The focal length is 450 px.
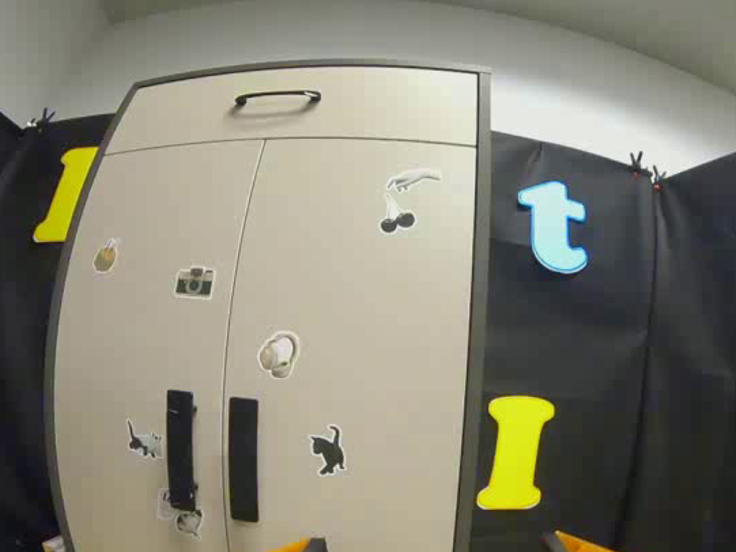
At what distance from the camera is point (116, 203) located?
0.53 m

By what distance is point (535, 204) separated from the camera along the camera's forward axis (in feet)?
3.58

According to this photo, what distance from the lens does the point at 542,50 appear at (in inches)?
52.59

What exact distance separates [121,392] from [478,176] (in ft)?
1.78

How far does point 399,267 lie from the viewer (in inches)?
19.49

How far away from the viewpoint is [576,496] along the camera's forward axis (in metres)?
0.90

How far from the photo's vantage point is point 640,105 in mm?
1316

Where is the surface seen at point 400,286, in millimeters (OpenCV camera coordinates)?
(36, 13, 489)

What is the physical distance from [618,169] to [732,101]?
4.314 ft

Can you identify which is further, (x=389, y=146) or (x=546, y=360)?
(x=546, y=360)

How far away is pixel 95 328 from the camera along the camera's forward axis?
19.38 inches

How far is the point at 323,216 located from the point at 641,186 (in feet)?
3.43

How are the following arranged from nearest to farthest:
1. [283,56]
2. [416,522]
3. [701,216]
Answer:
1. [416,522]
2. [701,216]
3. [283,56]

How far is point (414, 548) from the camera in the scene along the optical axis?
0.41 metres

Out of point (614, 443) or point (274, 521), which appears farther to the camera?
point (614, 443)

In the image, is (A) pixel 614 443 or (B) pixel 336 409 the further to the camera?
(A) pixel 614 443

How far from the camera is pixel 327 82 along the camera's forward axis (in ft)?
1.90

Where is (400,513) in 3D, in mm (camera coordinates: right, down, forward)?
(29, 300, 421)

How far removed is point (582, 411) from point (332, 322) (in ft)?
2.73

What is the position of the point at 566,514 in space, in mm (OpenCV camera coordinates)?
(512, 703, 893)

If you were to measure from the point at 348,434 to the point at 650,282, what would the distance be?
939mm

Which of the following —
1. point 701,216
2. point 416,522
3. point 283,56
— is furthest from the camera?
point 283,56

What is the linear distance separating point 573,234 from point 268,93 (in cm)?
88.5
